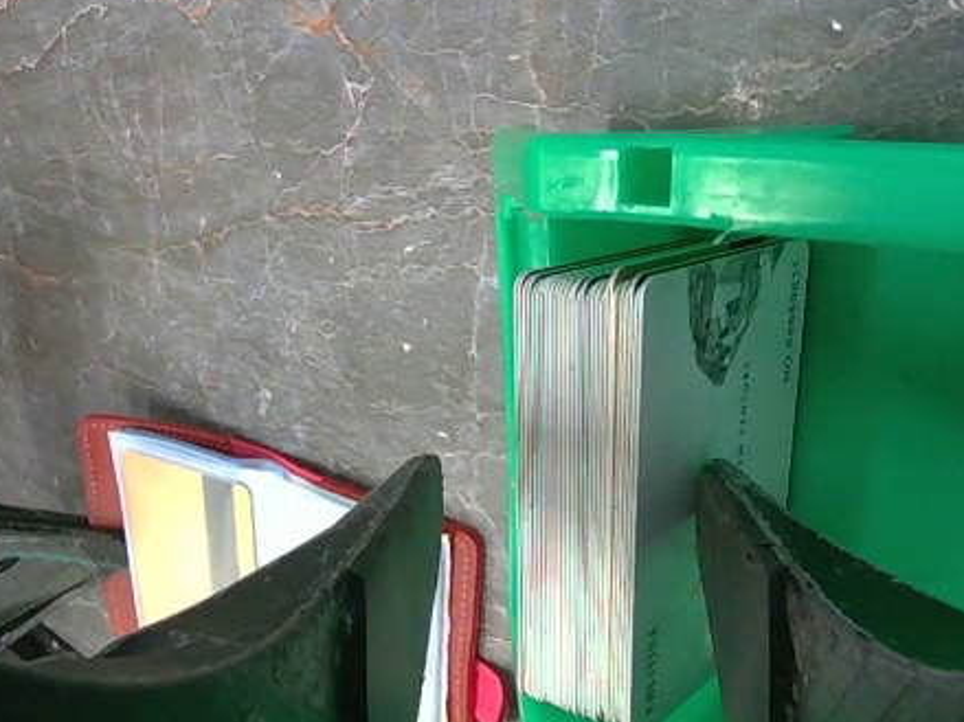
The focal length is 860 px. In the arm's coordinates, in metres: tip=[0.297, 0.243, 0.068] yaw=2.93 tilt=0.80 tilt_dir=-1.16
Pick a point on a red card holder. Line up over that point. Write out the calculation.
Red card holder: at (477, 698)
Where the gripper would land: (566, 475)
Offset right in the picture ≈ -0.067 m
Offset up in the picture ≈ -0.105 m
Picture right, in the arm's axes = (cos(yaw), sin(yaw)) = (cos(2.93), sin(2.93)) = (-0.978, 0.210)
Picture up, in the arm's axes = (-sin(yaw), cos(yaw)) = (-0.210, -0.978)
Move = offset right × picture right + offset up × picture up = -0.067 × (-0.978, 0.210) + (-0.105) × (-0.210, -0.978) = (0.088, 0.089) m
Goal = tip + move = (0.297, 0.243) + (0.088, 0.089) = (0.385, 0.332) m
Distance to move = √(0.088² + 0.089²) = 0.125 m
Lined up already (within 0.02 m)? 0.125 ≥ 0.02, so no
